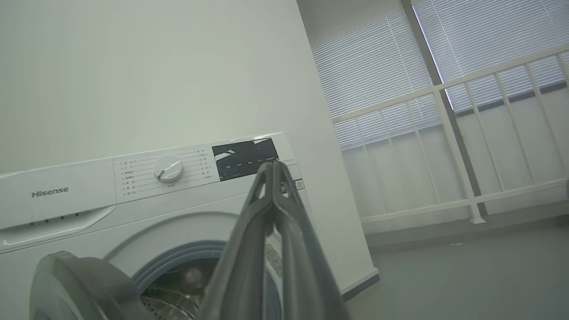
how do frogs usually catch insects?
They flick out a sticky tongue to grab them.

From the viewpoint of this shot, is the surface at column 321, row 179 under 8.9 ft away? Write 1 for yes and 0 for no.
1

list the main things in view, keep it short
washing machine, gripper, white railing, window blinds, wall, floor

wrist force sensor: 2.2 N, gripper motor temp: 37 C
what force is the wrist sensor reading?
2.2 N

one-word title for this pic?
Laundry

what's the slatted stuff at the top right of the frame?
Those are window blinds.

